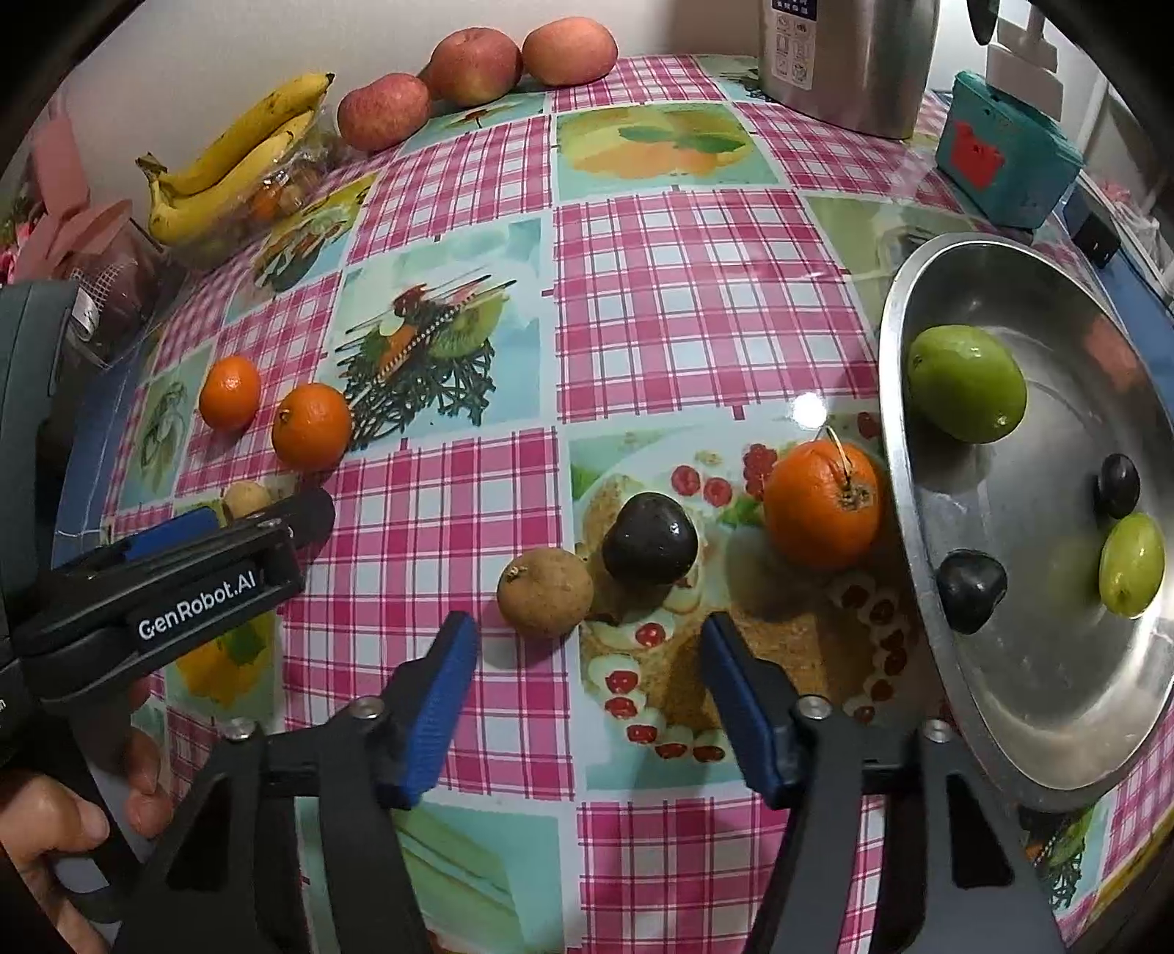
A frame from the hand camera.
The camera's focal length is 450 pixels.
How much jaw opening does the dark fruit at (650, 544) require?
1.0 in
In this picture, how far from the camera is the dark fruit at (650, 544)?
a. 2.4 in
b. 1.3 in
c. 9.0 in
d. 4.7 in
d
